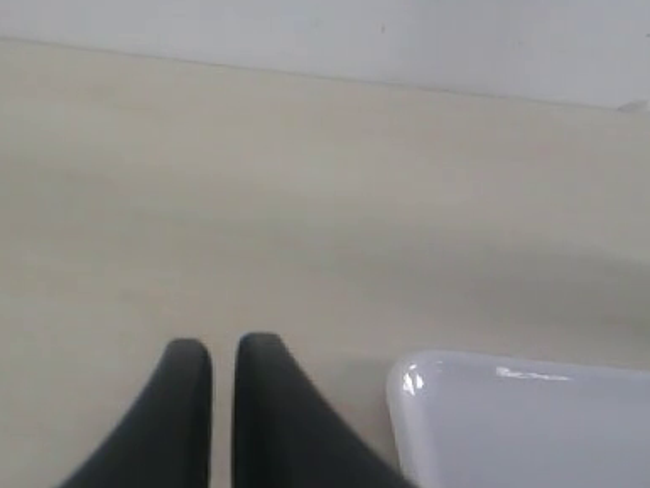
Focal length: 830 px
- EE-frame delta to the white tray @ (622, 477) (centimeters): right 17 / down 16 / forward 19
